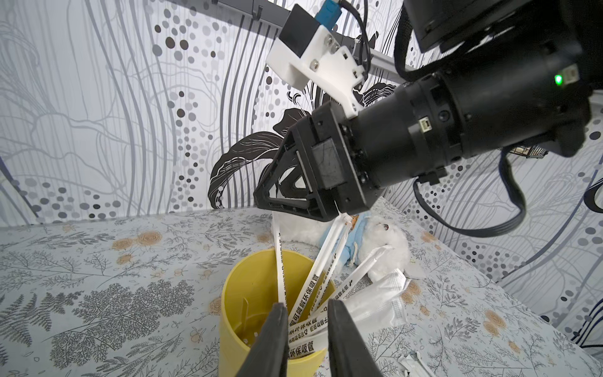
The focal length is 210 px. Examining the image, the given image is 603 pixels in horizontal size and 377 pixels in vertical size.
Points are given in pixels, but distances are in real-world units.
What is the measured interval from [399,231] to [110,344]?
0.501m

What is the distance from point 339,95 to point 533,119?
0.103 meters

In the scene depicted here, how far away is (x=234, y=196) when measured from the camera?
585mm

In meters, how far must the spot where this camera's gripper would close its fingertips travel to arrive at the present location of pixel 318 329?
0.108

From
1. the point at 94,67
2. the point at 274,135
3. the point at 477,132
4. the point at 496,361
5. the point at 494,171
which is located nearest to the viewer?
the point at 477,132

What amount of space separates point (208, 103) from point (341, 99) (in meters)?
0.406

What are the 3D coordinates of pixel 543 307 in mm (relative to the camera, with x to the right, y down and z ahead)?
(609, 281, 542)

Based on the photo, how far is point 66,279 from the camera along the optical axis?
31.9 centimetres

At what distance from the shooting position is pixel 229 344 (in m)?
0.175

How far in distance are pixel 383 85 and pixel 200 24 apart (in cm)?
51.9

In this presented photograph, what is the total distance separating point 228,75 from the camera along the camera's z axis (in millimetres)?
450

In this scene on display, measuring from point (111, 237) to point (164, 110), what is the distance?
0.247 metres

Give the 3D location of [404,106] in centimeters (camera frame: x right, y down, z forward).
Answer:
(5.9, -4.7, 12.8)

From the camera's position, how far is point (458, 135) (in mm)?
120

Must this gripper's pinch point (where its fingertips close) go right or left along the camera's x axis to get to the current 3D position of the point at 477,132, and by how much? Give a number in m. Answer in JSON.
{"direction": "right", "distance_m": 0.093}

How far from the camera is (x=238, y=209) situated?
56.2 centimetres

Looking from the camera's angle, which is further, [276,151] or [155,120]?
[276,151]

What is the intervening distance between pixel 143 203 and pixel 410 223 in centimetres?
77.5

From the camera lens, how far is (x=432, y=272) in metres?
0.545

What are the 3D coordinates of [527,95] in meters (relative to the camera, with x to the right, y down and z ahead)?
(0.107, -0.043, 0.102)

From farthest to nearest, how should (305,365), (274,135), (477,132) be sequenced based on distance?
(274,135) → (305,365) → (477,132)

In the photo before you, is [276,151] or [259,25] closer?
[259,25]

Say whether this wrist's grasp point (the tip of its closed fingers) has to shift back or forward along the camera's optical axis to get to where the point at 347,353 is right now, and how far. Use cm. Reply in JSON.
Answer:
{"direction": "back", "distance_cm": 3.1}

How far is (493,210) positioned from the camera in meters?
0.620

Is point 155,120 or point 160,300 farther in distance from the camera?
point 155,120

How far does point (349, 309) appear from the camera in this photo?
0.537ft

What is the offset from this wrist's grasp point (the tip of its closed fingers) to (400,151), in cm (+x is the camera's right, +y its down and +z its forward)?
(5.8, -7.2, 3.5)
